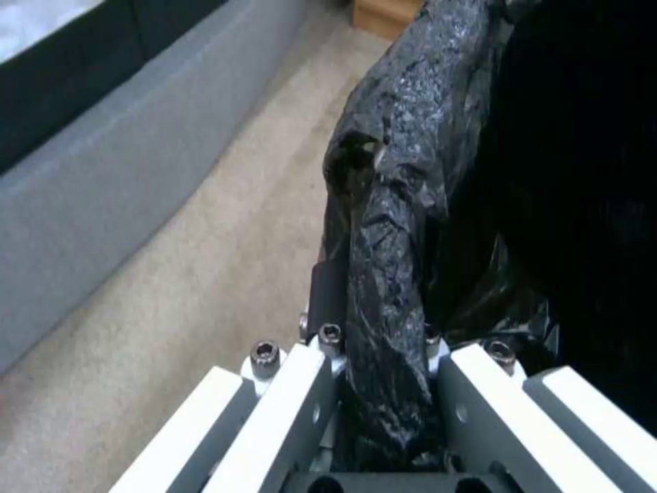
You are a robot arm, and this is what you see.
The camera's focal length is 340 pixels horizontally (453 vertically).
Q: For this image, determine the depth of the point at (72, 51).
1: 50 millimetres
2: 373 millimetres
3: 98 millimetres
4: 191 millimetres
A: 2
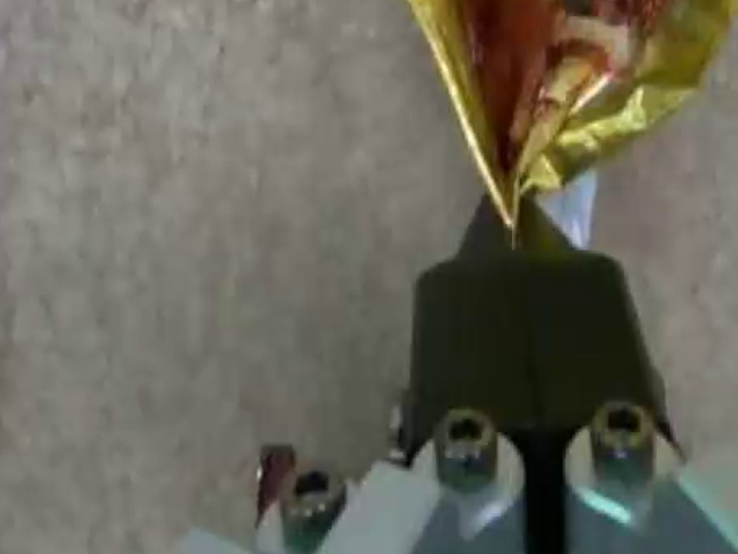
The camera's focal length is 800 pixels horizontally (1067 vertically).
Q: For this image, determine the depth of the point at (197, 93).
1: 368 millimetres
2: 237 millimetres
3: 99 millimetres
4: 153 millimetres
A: 4
